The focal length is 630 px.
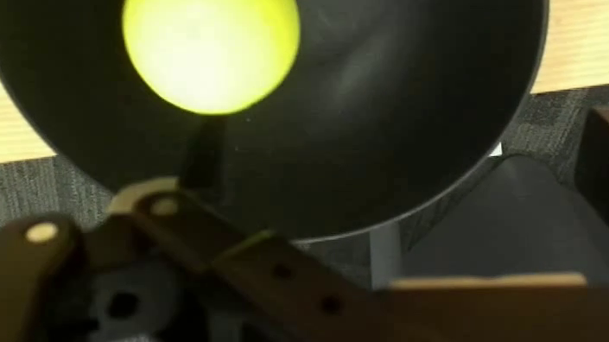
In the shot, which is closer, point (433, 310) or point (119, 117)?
point (433, 310)

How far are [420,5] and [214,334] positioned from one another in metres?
0.17

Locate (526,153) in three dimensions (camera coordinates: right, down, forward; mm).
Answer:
(490, -40, 1392)

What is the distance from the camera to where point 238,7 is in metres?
0.18

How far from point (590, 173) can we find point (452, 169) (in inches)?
2.68

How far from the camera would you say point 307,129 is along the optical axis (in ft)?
0.87

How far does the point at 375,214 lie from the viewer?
0.23 meters

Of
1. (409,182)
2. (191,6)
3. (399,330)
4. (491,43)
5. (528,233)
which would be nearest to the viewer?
(399,330)

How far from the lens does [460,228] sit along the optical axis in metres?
1.39

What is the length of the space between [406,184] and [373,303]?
14.9 centimetres

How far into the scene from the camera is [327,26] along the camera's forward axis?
253 millimetres

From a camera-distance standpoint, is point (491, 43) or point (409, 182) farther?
point (409, 182)

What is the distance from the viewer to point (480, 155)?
0.688ft

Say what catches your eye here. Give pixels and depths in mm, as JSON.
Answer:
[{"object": "ball bowl", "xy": [432, 21], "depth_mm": 231}]

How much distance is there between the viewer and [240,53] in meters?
0.19

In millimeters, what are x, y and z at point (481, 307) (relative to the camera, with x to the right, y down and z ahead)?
(25, 19, 91)

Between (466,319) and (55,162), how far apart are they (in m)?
1.48

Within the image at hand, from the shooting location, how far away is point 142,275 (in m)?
0.11
